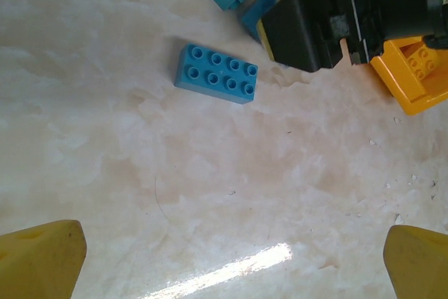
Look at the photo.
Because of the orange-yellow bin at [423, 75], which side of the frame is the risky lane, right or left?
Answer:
Right
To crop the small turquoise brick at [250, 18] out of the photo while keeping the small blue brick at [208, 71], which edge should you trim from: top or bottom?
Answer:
Top
